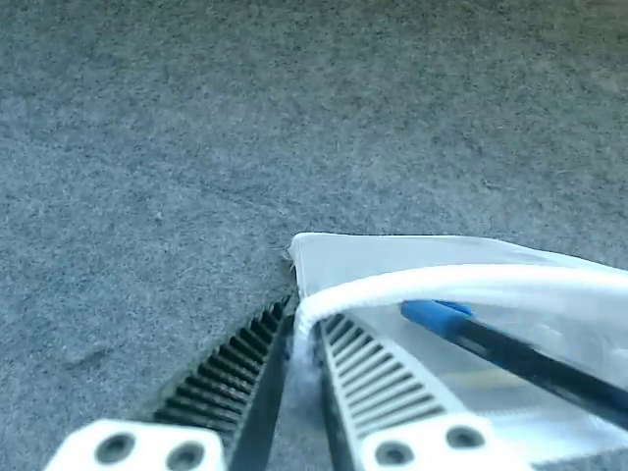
**How far is the pouch at x=392, y=257 from where the picture was taken?**
~29.8 cm

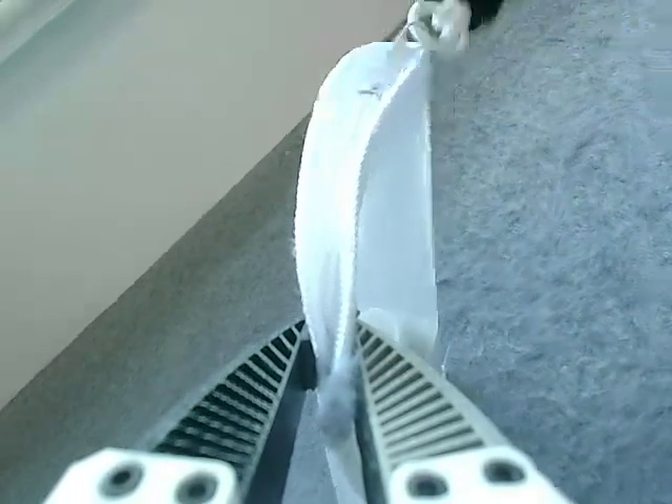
**How far is point x=485, y=109 from where the picture was taken?**
~44.0 cm

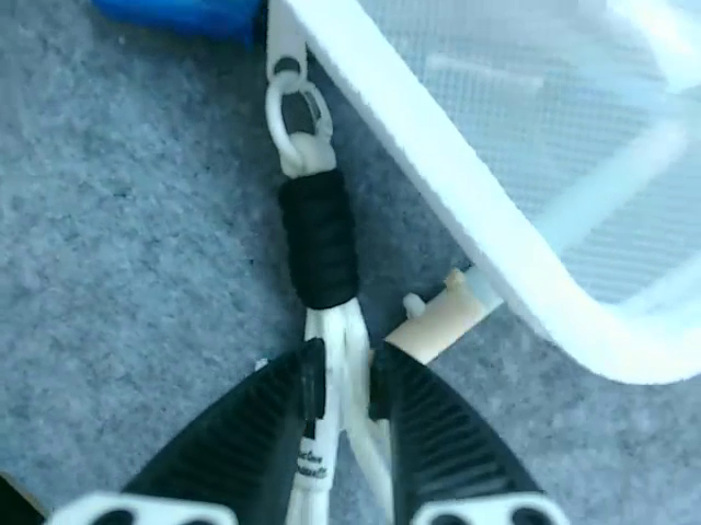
**How far is the black wrap at x=320, y=246 from where the picture was taken?**
~12.3 cm

